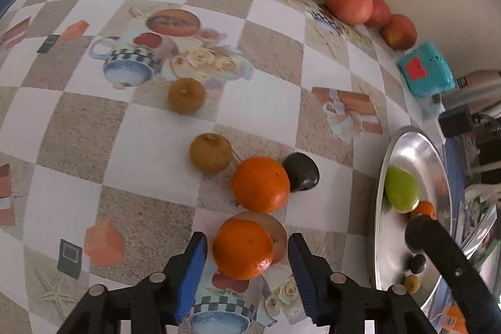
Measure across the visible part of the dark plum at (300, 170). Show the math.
Physical span ≈ 2.8 cm
Endpoints: (295, 152), (307, 189)
Span in pixels = √((307 − 295)² + (189 − 152)²) = 39 px
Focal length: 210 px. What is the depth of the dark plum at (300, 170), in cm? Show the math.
Distance = focal length × physical span ÷ span in pixels = 210 × 2.8 ÷ 39 = 15.1 cm
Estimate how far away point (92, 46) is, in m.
0.123
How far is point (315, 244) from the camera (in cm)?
16.2
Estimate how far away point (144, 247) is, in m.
0.123
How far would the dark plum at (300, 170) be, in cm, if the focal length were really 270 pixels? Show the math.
Distance = focal length × physical span ÷ span in pixels = 270 × 2.8 ÷ 39 = 19.4 cm
